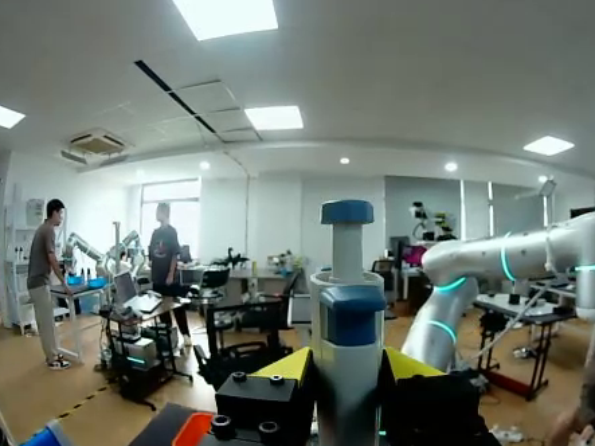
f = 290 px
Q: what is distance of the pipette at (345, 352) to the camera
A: It's about 8.9 cm away.
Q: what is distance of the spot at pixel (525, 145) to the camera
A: It's about 300.6 cm away.
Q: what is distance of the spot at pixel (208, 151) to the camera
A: It's about 390.3 cm away.
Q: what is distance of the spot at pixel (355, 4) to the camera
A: It's about 133.8 cm away.
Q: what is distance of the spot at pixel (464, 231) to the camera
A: It's about 502.2 cm away.
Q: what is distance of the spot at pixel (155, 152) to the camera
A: It's about 397.6 cm away.
